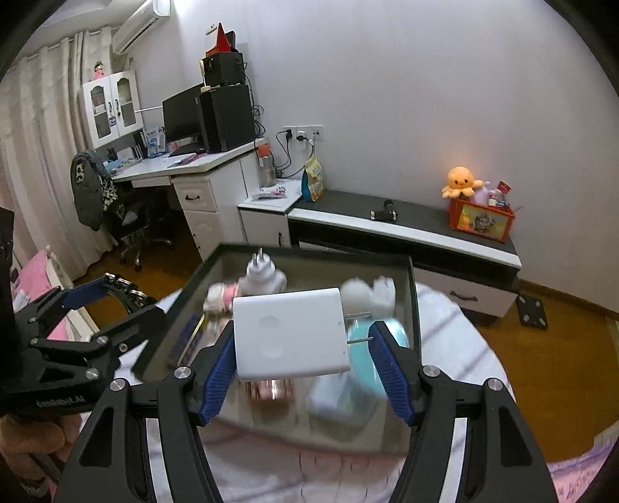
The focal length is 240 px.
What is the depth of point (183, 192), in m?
1.120
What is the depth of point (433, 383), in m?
0.064
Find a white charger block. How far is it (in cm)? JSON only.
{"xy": [286, 336], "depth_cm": 9.6}
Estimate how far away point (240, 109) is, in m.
1.089
